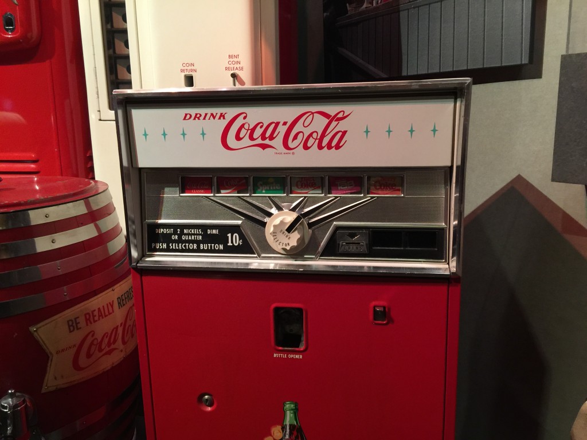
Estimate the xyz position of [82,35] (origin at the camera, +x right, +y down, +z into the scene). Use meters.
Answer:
(-0.56, -0.49, 1.17)

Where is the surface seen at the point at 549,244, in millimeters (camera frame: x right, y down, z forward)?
(678, 65, 1157)

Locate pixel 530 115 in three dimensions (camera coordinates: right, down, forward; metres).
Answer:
(0.62, -0.27, 1.15)

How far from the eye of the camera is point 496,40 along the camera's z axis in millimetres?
1126

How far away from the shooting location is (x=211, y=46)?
0.92 metres

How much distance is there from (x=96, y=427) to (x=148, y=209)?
524 mm

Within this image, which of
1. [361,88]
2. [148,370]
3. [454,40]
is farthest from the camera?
[454,40]

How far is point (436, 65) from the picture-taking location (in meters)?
1.24

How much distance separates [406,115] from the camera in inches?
29.9

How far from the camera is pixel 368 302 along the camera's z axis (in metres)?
0.82

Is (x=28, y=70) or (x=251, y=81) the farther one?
(x=28, y=70)

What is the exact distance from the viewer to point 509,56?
3.66 ft

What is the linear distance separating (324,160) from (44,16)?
3.16 feet

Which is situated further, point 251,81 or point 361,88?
point 251,81

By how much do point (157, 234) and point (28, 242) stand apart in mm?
242

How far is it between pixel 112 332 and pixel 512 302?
3.53ft

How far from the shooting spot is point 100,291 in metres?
0.96

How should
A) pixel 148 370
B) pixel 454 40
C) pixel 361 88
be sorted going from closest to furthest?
pixel 361 88, pixel 148 370, pixel 454 40

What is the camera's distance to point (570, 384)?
1.15m

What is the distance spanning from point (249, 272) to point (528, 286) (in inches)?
32.5

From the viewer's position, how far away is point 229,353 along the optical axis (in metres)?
0.88

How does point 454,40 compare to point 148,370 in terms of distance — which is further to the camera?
point 454,40

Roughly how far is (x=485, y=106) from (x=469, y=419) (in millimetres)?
968
